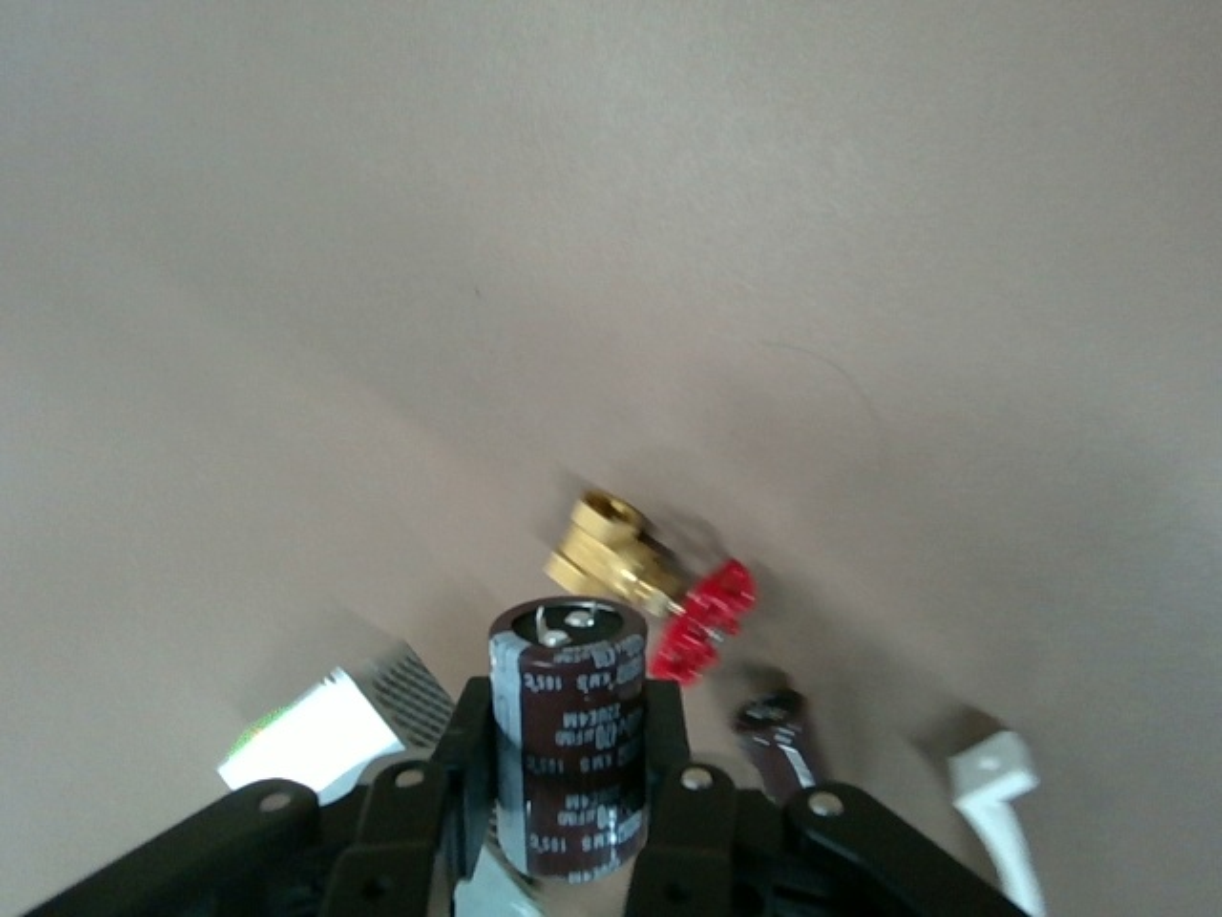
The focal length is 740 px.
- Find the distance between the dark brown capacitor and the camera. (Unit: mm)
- The range from the camera to the dark brown capacitor is 131 millimeters.
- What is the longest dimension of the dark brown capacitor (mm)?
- In real life, the dark brown capacitor is about 52 millimeters long.
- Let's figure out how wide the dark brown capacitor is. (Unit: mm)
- The dark brown capacitor is roughly 27 millimeters across.
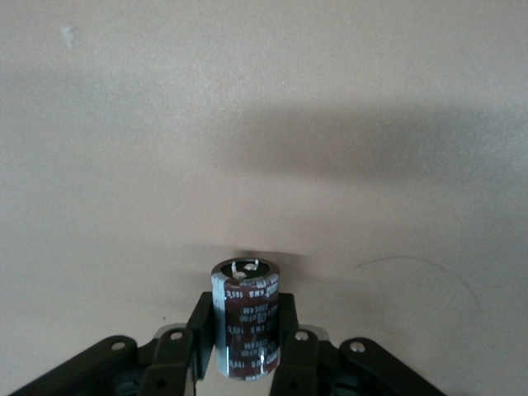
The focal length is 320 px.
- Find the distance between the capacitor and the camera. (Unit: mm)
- The range from the camera to the capacitor is 132 millimeters.
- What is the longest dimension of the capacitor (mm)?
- In real life, the capacitor is about 53 millimeters long.
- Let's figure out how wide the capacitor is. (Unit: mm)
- The capacitor is roughly 27 millimeters across.
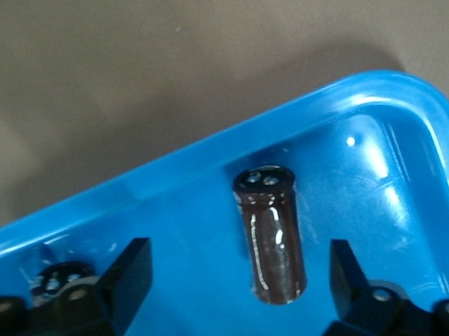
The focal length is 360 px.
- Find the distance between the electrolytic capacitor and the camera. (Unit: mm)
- The range from the camera to the electrolytic capacitor is 164 millimeters.
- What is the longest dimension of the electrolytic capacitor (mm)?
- In real life, the electrolytic capacitor is about 69 millimeters long.
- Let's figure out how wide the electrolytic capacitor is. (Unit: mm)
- The electrolytic capacitor is roughly 24 millimeters across.
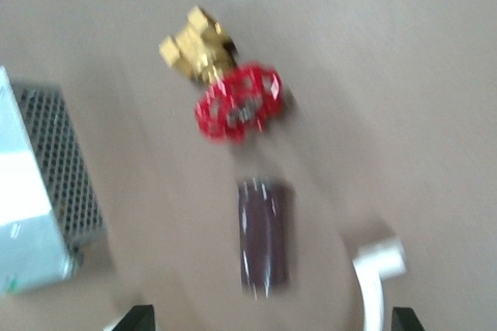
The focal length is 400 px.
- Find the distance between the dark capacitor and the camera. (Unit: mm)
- The range from the camera to the dark capacitor is 225 millimeters.
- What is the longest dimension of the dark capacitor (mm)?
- In real life, the dark capacitor is about 66 millimeters long.
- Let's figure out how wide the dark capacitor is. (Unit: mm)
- The dark capacitor is roughly 28 millimeters across.
